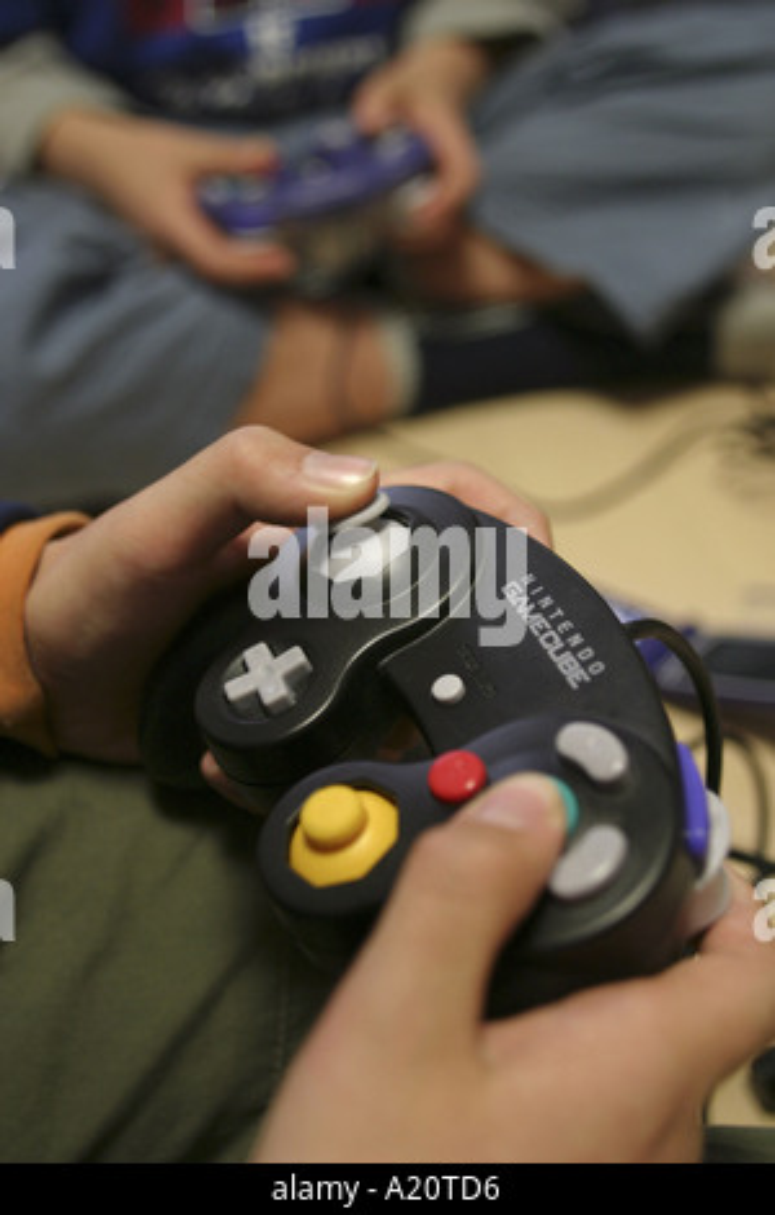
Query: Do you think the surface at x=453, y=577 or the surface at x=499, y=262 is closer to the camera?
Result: Closer: the surface at x=453, y=577
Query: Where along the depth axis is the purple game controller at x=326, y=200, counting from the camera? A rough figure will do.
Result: Its depth is about 79 cm.
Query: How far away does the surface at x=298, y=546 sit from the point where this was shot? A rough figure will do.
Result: Approximately 51 cm.
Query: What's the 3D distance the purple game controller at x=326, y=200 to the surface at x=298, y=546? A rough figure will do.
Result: Around 34 cm, point to point.
